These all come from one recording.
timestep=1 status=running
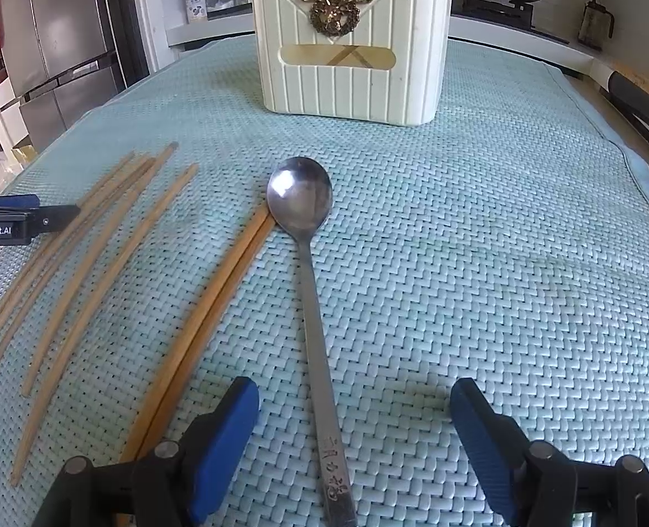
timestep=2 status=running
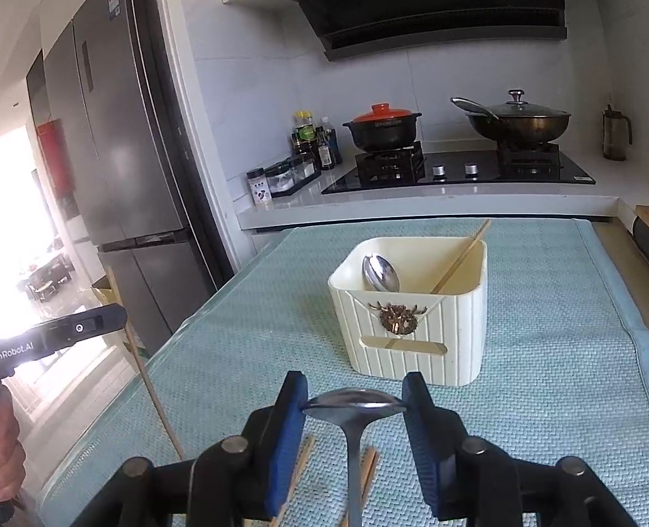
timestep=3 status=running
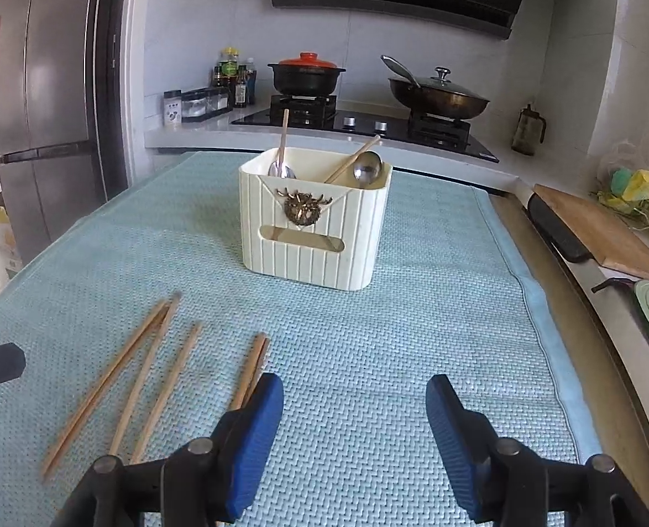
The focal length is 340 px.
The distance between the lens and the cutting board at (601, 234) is 0.44 metres.
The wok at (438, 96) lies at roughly 0.83 metres from the camera.
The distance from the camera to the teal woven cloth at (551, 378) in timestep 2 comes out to 0.30 metres.
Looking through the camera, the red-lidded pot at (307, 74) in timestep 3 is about 0.92 metres away.
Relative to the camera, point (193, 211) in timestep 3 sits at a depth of 0.55 metres.
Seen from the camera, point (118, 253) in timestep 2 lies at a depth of 1.35 metres.
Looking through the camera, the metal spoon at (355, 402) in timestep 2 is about 0.10 metres away.
